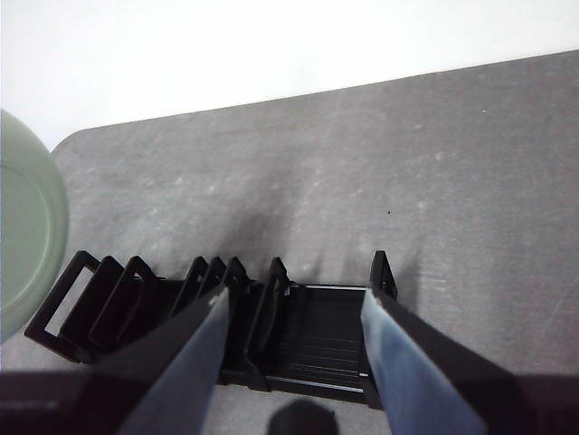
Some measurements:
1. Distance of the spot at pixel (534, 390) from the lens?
2.2 in.
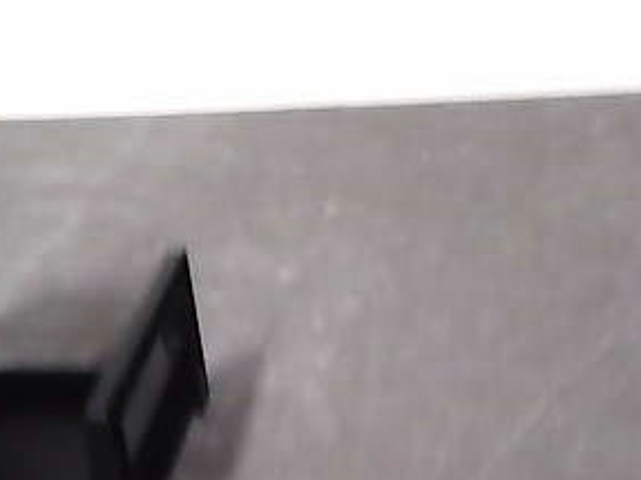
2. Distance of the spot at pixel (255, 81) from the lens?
32.1 in.
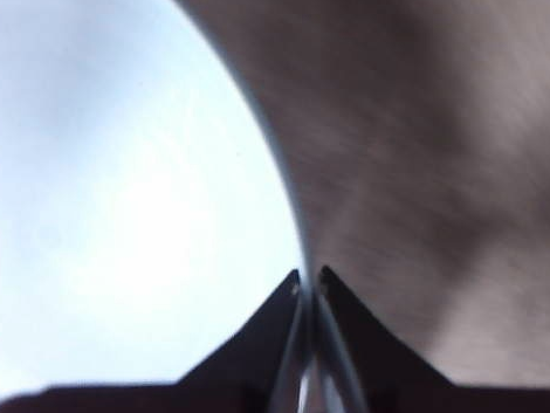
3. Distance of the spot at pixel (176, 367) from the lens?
6.5 in.
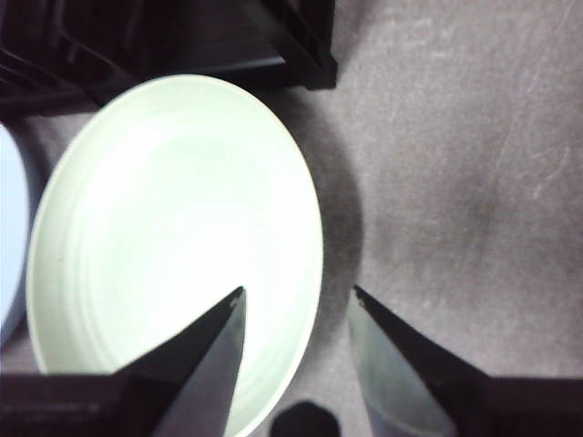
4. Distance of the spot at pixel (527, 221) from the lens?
6.6 in.
